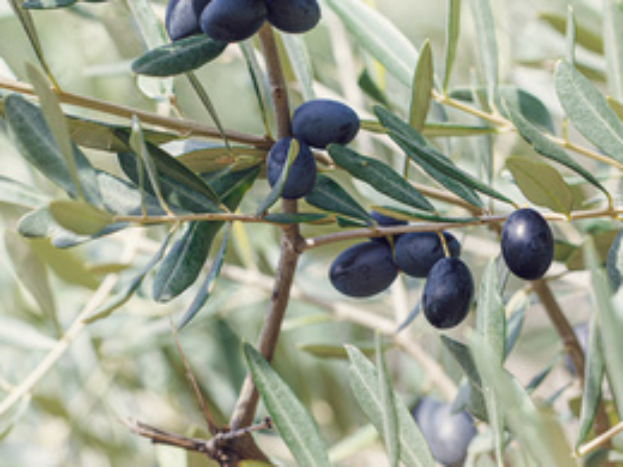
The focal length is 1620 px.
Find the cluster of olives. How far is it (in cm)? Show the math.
Position in the image: (439, 264)
Edges: (331, 279), (554, 250)
Size in the image = √((554 − 331)² + (279 − 250)²) = 225 px
Physical size ≈ 6.4 cm
Depth = focal length × physical size ÷ size in the image = 1620 × 6.4 ÷ 225 = 46.1 cm
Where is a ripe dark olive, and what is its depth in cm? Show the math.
Position in the image: (528, 245)
Edges: (523, 209), (533, 279)
Size in the image = √((533 − 523)² + (279 − 209)²) = 71 px
Physical size ≈ 1.9 cm
Depth = focal length × physical size ÷ size in the image = 1620 × 1.9 ÷ 71 = 43.4 cm
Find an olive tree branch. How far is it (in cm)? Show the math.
Position in the image: (288, 245)
Edges: (259, 456), (269, 25)
Size in the image = √((269 − 259)² + (456 − 25)²) = 431 px
Physical size ≈ 12.7 cm
Depth = focal length × physical size ÷ size in the image = 1620 × 12.7 ÷ 431 = 47.7 cm
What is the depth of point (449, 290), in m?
0.449
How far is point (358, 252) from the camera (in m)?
0.477
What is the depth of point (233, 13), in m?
0.428
